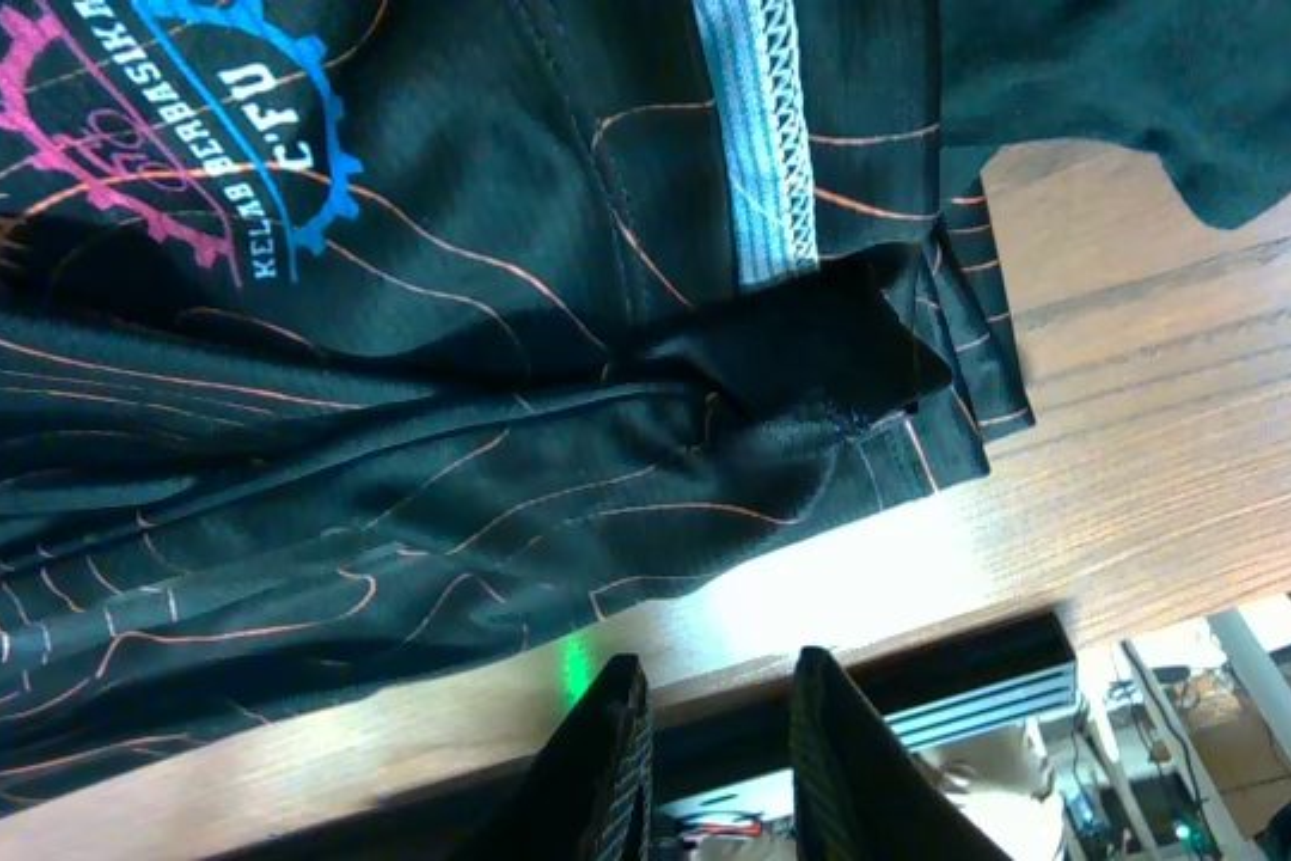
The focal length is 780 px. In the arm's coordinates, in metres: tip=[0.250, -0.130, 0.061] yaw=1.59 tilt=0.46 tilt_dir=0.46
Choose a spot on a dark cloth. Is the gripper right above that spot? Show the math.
Dark cloth: pixel (395, 410)
Where the gripper would land: (649, 394)
Gap right in the picture ≈ -0.043 m
Gap up in the picture ≈ -0.005 m
Picture right, in the arm's axes = (cos(yaw), sin(yaw)) = (cos(1.59), sin(1.59)) = (-0.019, 1.000)
Picture up, in the arm's axes = (-sin(yaw), cos(yaw)) = (-1.000, -0.019)
Move = gap right × picture right + gap up × picture up = -0.043 × (-0.019, 1.000) + (-0.005) × (-1.000, -0.019) = (0.006, -0.043) m
New position = tip + move = (0.250, -0.130) + (0.006, -0.043) = (0.256, -0.173) m
Length of the move = √(0.006² + (-0.043)²) = 0.043 m
Lined up (within 0.02 m)? 0.043 ≥ 0.02, so no
